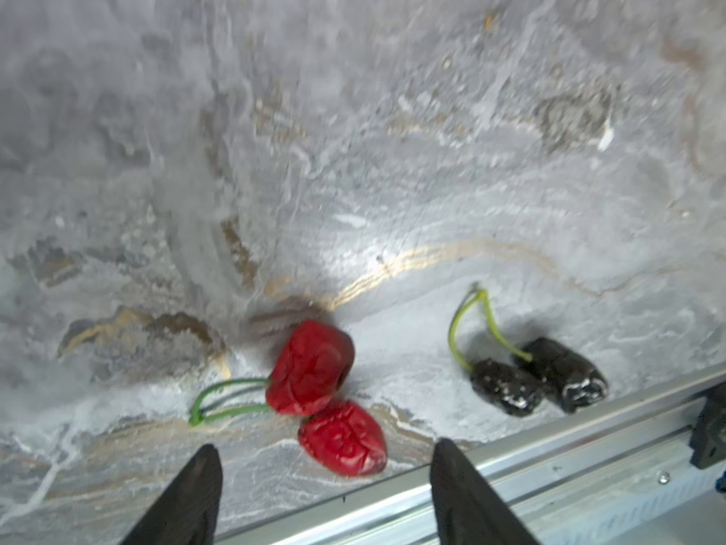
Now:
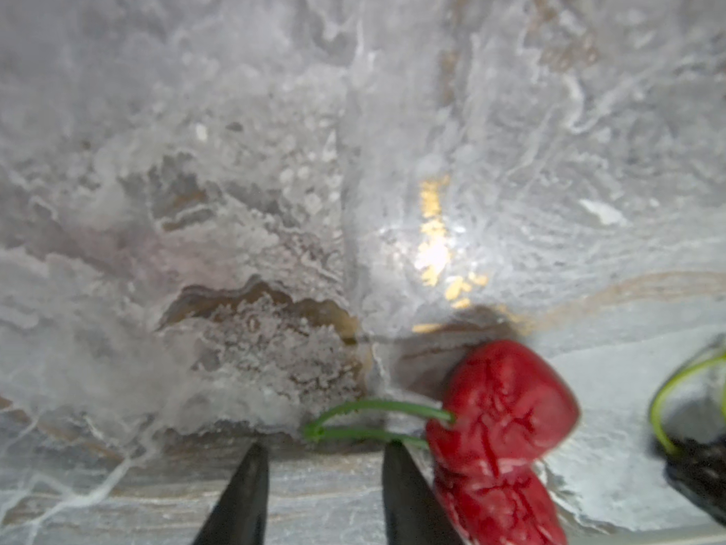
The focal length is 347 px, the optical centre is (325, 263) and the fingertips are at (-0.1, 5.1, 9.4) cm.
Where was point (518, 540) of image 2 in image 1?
[347, 454]
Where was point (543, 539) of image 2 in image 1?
[365, 449]
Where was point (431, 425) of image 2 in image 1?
[271, 385]
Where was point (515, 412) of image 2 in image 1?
[305, 366]
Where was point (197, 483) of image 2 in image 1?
[117, 474]
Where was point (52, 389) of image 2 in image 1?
out of view
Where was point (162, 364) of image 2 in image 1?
[66, 382]
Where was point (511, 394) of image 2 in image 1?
[303, 355]
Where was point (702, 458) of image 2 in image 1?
[482, 370]
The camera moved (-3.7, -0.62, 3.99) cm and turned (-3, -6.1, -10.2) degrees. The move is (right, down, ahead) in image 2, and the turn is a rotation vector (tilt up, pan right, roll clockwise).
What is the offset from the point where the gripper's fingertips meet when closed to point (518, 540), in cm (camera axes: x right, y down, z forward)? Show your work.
In image 1: (347, 454)
Lens distortion: small
Without the rotation = (347, 454) rotated by (3, 6.1, 10.2) degrees = (351, 436)
Shift in x = 351 − 518 = -167 px
Pixels from centre = 351 − 325 = 26 px
Depth = (focal length × move right − pixels from centre × move ahead) ÷ shift = (347 × (-3.7) − 26 × 3.99) ÷ (-167) = (-1283.9 − 103.74) ÷ (-167) = -1387.64 ÷ (-167) = 8.3 cm
Right of the camera ≈ 4.6 cm
Down from the camera ≈ 6.2 cm
Offset = (right, down, depth) − fingertips = (4.6, 6.2, 8.3) − (-0.1, 5.1, 9.4) = (4.7, 1.1, -1.1) cm
Between the fingers? maybe
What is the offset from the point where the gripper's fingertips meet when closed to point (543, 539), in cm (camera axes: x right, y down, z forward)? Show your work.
In image 1: (365, 449)
Lens distortion: small
Without the rotation = (365, 449) rotated by (3, 6.1, 10.2) degrees = (369, 436)
Shift in x = 369 − 543 = -174 px
Pixels from centre = 369 − 325 = 44 px
Depth = (focal length × move right − pixels from centre × move ahead) ÷ shift = (347 × (-3.7) − 44 × 3.99) ÷ (-174) = (-1283.9 − 175.56) ÷ (-174) = -1459.46 ÷ (-174) = 8.4 cm
Right of the camera ≈ 5.3 cm
Down from the camera ≈ 6.3 cm
Offset = (right, down, depth) − fingertips = (5.3, 6.3, 8.4) − (-0.1, 5.1, 9.4) = (5.4, 1.2, -1.0) cm
Between the fingers? no
